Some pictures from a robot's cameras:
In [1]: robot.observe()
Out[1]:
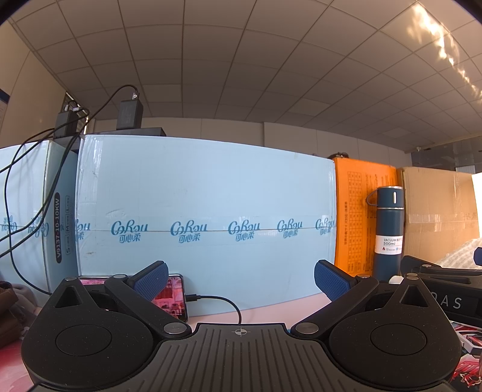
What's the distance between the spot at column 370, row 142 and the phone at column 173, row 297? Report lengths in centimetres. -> approx. 564 centimeters
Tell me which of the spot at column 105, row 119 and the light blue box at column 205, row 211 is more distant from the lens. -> the spot at column 105, row 119
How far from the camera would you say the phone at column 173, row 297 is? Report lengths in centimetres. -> approx. 29 centimeters
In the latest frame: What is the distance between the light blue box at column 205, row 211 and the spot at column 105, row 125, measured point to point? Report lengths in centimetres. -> approx. 448 centimeters
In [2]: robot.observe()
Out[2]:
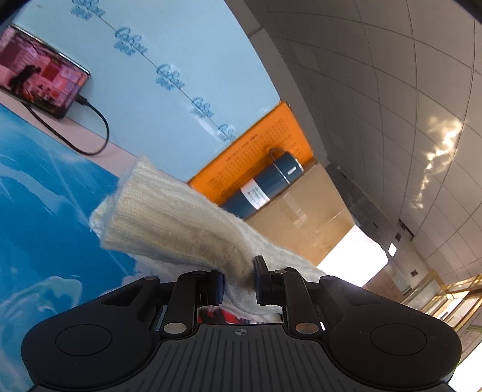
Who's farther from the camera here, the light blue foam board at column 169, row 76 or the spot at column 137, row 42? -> the light blue foam board at column 169, row 76
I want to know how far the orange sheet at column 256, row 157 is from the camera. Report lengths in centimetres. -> approx. 52 centimeters
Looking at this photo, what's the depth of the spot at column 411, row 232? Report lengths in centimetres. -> approx. 376 centimeters
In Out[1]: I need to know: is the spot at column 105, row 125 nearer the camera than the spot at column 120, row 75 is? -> nope
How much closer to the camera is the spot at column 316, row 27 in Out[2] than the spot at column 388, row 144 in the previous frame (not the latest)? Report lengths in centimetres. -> 250 centimeters
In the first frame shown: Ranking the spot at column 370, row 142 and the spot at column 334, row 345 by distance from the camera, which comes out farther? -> the spot at column 370, row 142
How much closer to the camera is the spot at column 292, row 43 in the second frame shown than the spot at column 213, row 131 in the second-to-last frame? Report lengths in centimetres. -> 116 centimeters
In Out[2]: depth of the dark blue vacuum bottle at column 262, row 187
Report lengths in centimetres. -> approx. 51 centimeters
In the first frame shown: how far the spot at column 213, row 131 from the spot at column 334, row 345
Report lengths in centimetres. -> approx. 430 centimeters
